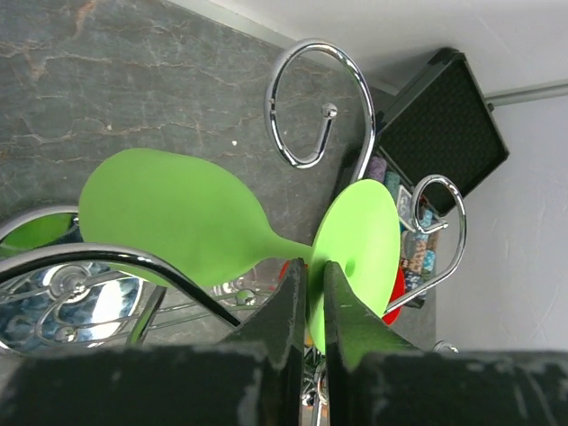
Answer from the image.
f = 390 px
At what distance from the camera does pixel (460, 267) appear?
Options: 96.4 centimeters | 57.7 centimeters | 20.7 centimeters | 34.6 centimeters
96.4 centimeters

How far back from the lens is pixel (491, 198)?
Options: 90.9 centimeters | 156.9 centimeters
90.9 centimeters

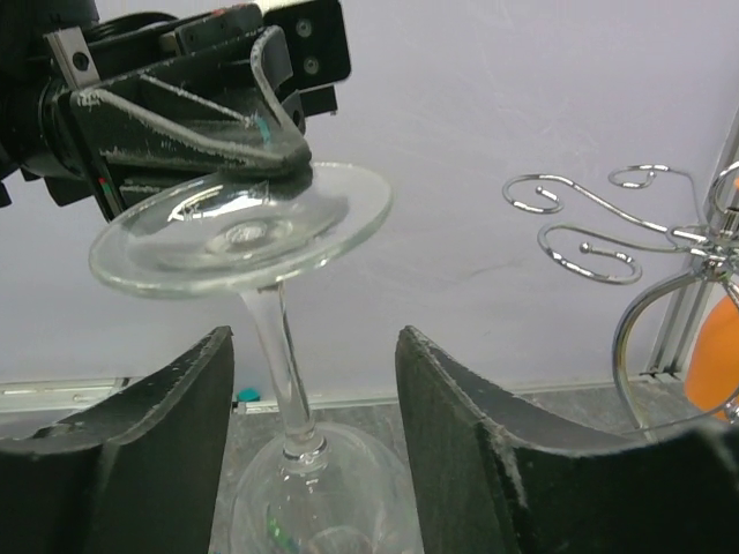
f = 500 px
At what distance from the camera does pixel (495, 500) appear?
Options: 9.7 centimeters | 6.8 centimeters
6.8 centimeters

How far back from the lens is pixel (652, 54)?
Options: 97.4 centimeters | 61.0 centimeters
61.0 centimeters

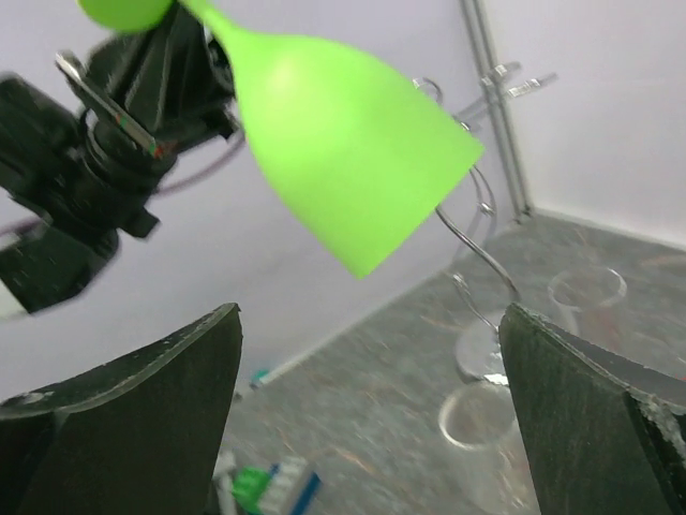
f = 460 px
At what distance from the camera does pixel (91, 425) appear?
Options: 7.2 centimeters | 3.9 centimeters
7.2 centimeters

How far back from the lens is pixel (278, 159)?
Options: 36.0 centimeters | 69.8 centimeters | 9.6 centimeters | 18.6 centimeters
18.6 centimeters

